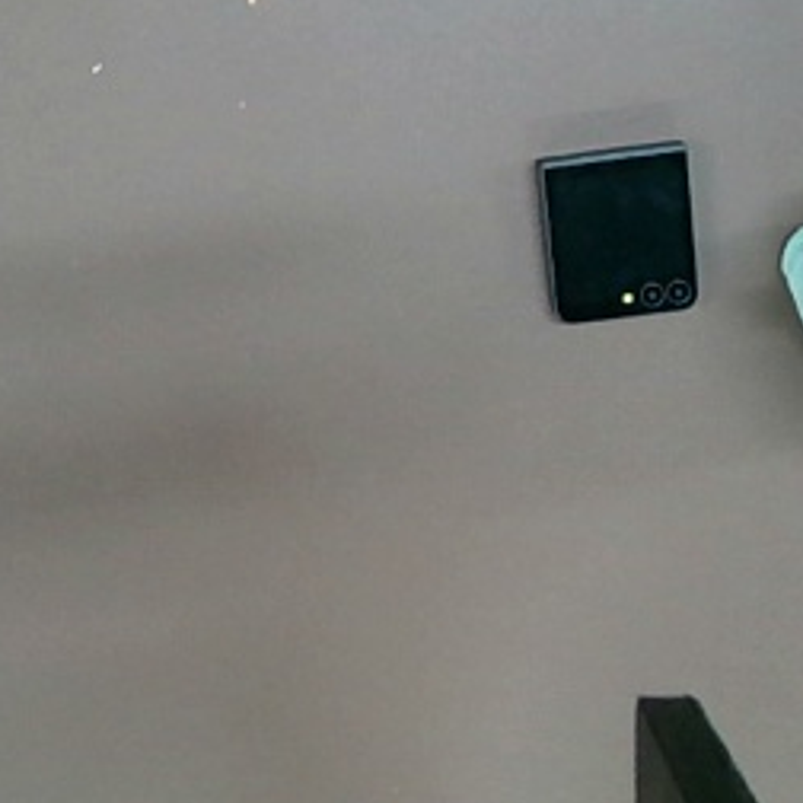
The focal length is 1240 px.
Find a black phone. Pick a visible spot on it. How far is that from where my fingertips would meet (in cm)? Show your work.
Where the fingertips would meet: pixel (274, 724), depth ≈ 16.4 cm
Black phone: pixel (613, 205), depth ≈ 60.4 cm
Ahead = object depth - fingertip depth = 60.4 - 16.4 = 44.0 cm
Right of the fingertips ≈ 13.7 cm
Down from the fingertips ≈ -9.4 cm
Total distance = √(ahead² + right² + down²) = √(44.0² + 13.7² + (-9.4)²) = 47.0 cm
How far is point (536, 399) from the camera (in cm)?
63.0
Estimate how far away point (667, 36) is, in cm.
59.4
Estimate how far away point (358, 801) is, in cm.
67.7
